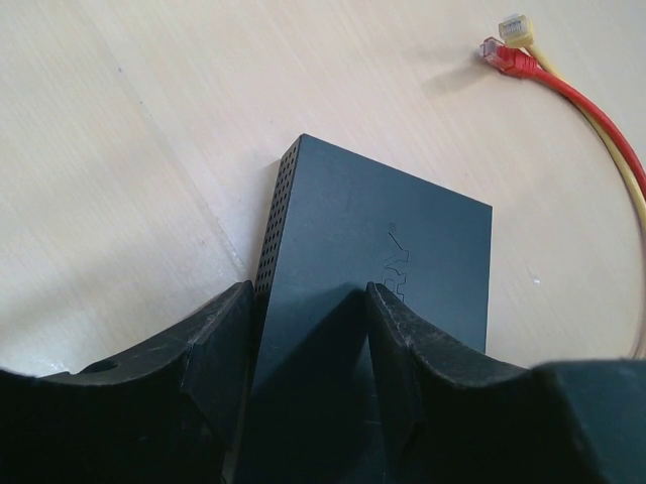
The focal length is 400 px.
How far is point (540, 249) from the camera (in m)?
0.231
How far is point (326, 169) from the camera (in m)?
0.149
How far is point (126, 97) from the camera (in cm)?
15.0
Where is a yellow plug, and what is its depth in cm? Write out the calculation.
Pixel: (517, 29)
Edges: (499, 31), (532, 31)
Span in pixels = 532 - 499 = 33 px
Actual span: about 1.8 cm
Distance = focal length * actual span / span in pixels = 400 * 1.8 / 33 = 21.8 cm
